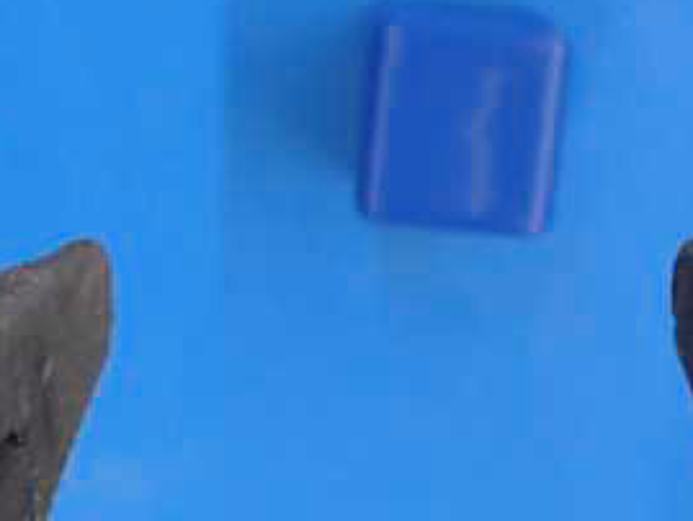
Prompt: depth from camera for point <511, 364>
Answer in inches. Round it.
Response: roughly 14in

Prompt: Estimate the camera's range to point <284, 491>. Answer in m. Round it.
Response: roughly 0.37m

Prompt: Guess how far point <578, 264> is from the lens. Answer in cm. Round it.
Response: roughly 36cm

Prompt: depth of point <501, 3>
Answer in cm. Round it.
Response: roughly 34cm

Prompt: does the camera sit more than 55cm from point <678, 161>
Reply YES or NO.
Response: NO

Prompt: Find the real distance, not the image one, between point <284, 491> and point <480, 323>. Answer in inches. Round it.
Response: roughly 2in

